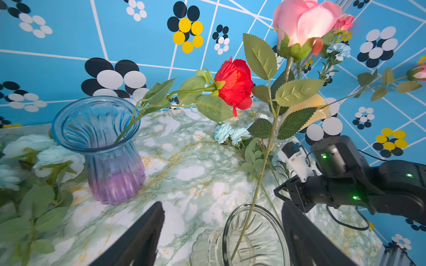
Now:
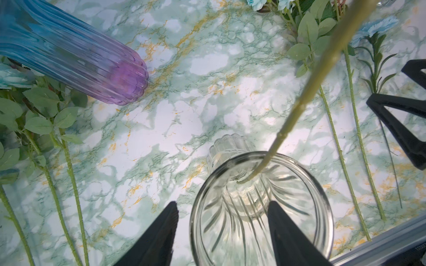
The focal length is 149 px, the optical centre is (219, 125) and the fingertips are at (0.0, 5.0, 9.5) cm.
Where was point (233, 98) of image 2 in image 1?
[208, 198]
